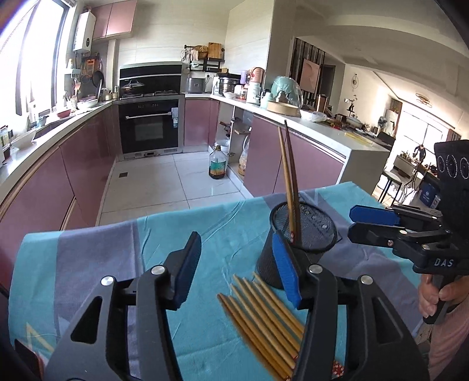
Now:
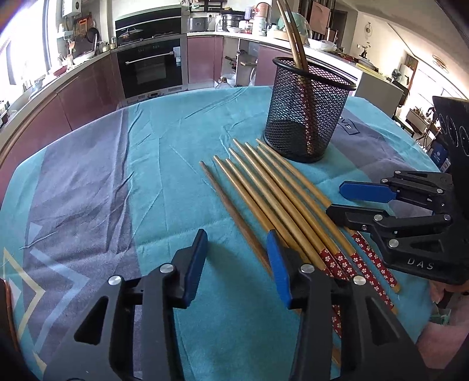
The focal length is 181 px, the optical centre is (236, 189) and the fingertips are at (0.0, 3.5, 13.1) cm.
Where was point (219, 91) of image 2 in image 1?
[218, 206]
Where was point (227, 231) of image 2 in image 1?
[232, 349]
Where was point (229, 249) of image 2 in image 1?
[234, 359]
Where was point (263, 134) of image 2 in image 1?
[257, 265]
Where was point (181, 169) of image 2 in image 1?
[195, 304]
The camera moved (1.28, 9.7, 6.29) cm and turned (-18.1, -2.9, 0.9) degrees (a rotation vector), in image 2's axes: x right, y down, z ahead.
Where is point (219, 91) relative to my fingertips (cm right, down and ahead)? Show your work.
Same point in image 1: (218, 206)
Lens distortion: too large to triangulate
Estimated depth ≈ 27.4 cm
Right of the camera ≈ -2.9 cm
Down from the camera ≈ -16.5 cm
Offset = (right, down, depth) - fingertips = (-2.9, -16.5, 27.4) - (0.0, 3.5, 13.1) = (-2.9, -20.0, 14.3) cm
Between the fingers? no
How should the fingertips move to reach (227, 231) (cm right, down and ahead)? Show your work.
Same point in image 1: (232, 349)
Lens distortion: too large to triangulate
Estimated depth ≈ 13.1 cm
Right of the camera ≈ -0.6 cm
Down from the camera ≈ 3.2 cm
Offset = (right, down, depth) - fingertips = (-0.6, 3.2, 13.1) - (0.0, 3.5, 13.1) = (-0.6, -0.3, 0.0) cm
Between the fingers? yes
